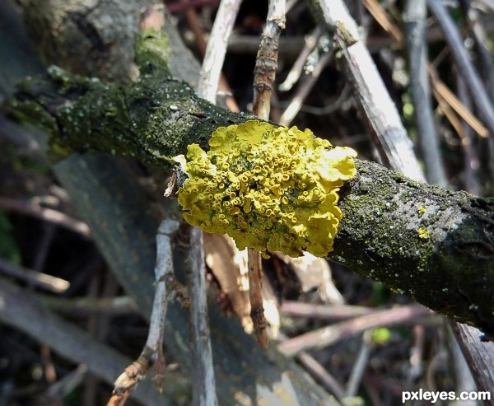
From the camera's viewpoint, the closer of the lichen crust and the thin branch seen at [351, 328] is the lichen crust.
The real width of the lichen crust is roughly 1.2 inches.
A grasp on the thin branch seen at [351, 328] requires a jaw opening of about 0.2 inches.
